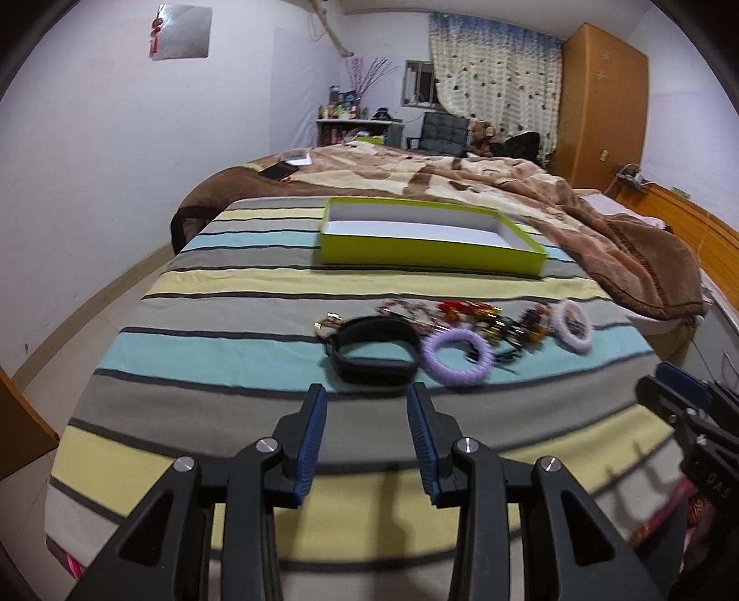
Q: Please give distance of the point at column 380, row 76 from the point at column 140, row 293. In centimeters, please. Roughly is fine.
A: 281 centimeters
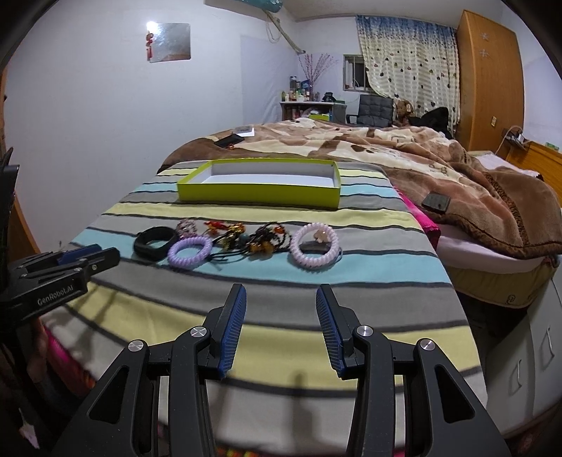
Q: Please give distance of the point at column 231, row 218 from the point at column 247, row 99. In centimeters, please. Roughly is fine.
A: 221 centimeters
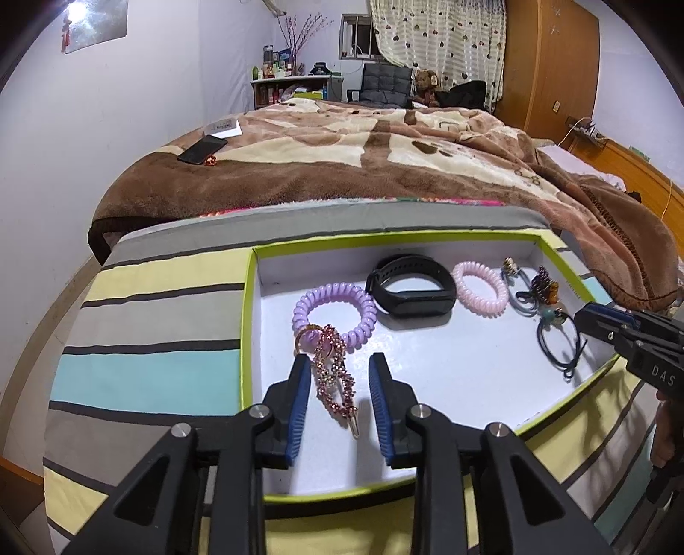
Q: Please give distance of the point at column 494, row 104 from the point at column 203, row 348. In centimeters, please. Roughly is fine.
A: 269 centimeters
